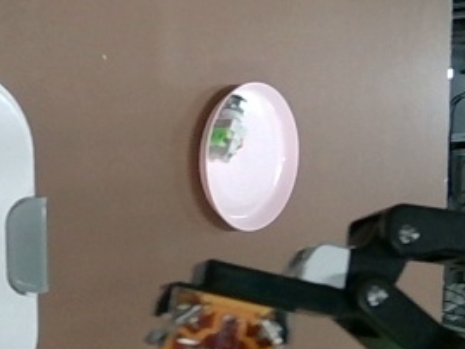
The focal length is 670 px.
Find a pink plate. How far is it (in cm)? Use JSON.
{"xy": [251, 185], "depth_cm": 83.1}
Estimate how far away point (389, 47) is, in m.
1.072
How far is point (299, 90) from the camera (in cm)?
90.6
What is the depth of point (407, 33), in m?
1.107
